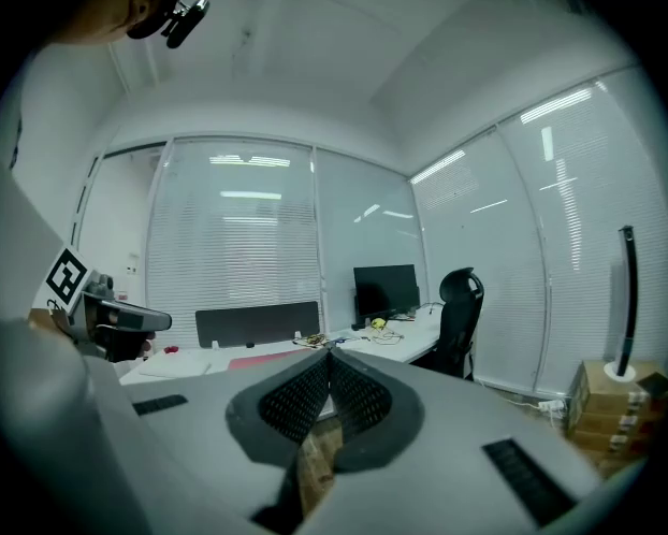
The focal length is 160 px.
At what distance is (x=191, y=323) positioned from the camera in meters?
0.790

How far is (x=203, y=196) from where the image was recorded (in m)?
0.896

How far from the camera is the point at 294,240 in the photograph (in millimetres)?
1142

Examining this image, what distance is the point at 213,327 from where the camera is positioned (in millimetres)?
819

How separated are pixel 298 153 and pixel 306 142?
0.466 feet

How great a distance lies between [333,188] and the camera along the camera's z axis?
1.326m

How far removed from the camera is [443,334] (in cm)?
69.5

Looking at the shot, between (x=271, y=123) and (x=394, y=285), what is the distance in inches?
71.84

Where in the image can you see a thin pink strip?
(258,360)

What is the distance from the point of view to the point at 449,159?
128.1 cm

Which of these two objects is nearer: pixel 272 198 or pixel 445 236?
pixel 272 198

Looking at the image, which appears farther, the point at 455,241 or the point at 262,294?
the point at 455,241

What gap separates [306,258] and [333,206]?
501 millimetres

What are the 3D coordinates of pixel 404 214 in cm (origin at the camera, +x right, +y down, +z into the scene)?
(77.5, -58.6, 165.8)

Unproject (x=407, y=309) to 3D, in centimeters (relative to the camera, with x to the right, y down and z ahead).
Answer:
(66.3, 38.3, 136.6)

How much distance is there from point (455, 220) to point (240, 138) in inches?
82.19

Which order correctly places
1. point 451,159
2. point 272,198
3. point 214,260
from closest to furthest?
point 214,260 < point 272,198 < point 451,159

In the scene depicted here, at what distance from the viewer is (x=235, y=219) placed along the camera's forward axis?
98.3 centimetres
